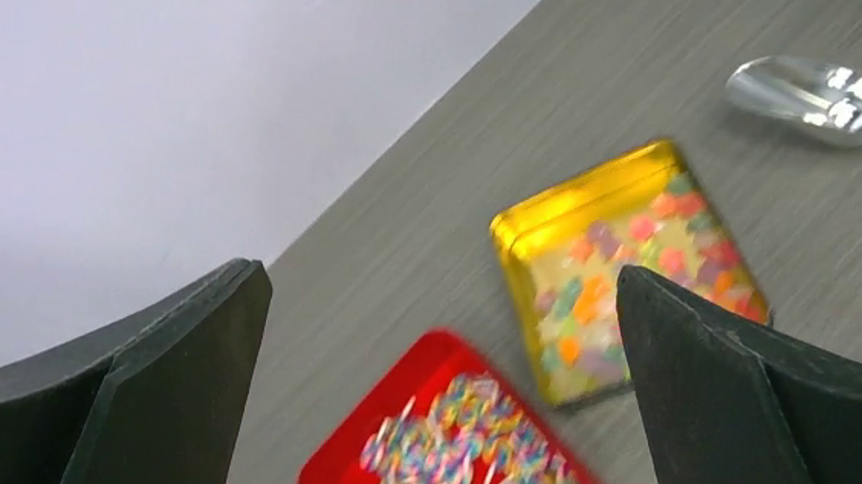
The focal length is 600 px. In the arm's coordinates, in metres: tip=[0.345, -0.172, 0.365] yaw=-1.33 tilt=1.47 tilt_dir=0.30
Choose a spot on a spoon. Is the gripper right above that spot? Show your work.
Spoon: pixel (841, 104)
Spot straight below the gripper: (691, 470)
Error right in the image ≈ 0.164 m
Error up in the image ≈ 0.227 m
Image right, in the arm's axes = (cos(yaw), sin(yaw)) = (cos(-1.33), sin(-1.33)) = (0.238, -0.971)
Image up, in the arm's axes = (-sin(yaw), cos(yaw)) = (0.971, 0.238)
Move = error right × image right + error up × image up = 0.164 × (0.238, -0.971) + 0.227 × (0.971, 0.238) = (0.259, -0.105) m
Target = tip + move = (0.345, -0.172) + (0.259, -0.105) = (0.604, -0.277) m
Distance to move = √(0.259² + (-0.105)²) = 0.279 m
Lined up (within 0.02 m)? 0.279 ≥ 0.02, so no
